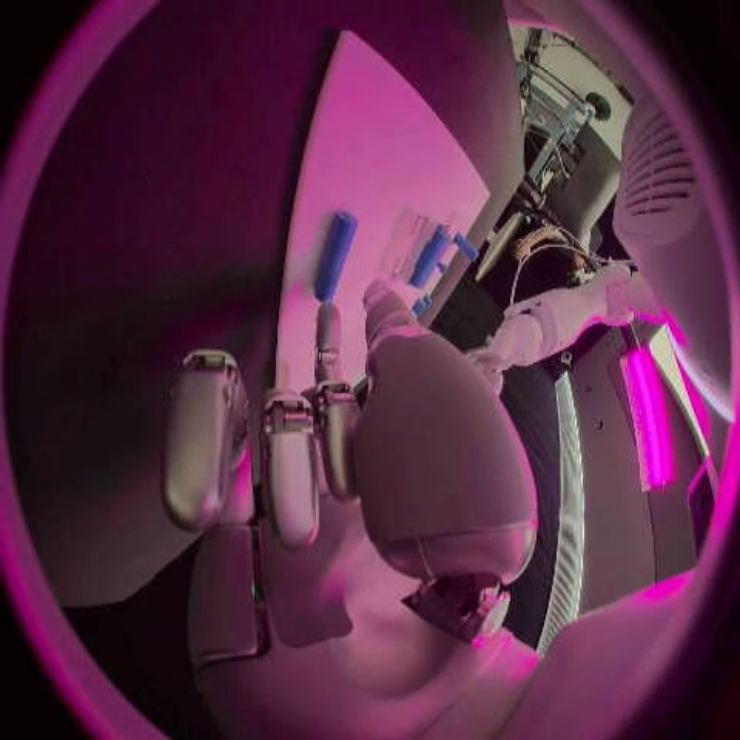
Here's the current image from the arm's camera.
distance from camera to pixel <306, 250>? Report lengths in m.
0.115 meters

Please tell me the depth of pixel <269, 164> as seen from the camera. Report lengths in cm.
6.6 centimeters

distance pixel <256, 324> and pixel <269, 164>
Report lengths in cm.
8.1 centimeters

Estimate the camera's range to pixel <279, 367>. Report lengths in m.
0.172 meters

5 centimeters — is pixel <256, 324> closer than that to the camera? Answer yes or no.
No

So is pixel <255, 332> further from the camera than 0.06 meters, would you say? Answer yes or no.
Yes

